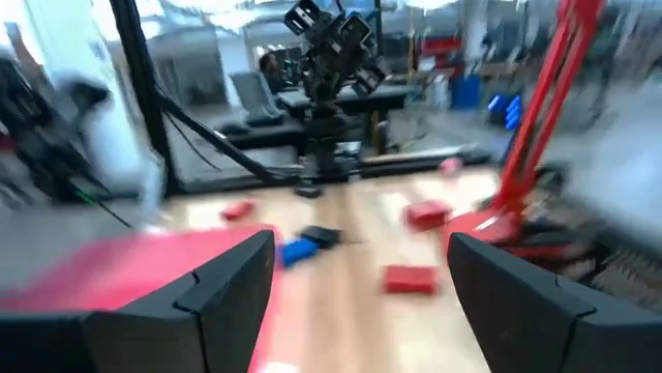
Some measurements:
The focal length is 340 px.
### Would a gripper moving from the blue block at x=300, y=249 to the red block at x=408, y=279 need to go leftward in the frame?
No.

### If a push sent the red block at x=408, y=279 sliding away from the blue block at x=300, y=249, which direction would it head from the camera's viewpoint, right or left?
Right.

